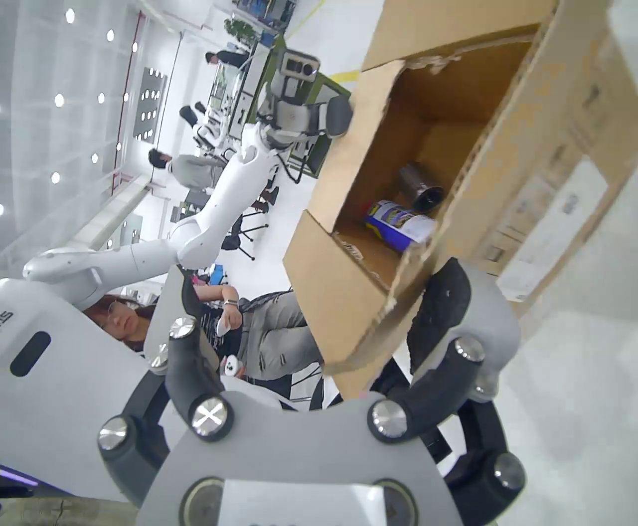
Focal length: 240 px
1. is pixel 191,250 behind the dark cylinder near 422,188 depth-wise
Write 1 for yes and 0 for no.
1
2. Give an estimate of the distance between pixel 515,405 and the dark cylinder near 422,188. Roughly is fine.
Around 0.30 m.
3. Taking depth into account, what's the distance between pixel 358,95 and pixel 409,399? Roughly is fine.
Estimated: 0.41 m.
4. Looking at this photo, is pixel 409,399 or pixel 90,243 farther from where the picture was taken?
Pixel 90,243 is farther.
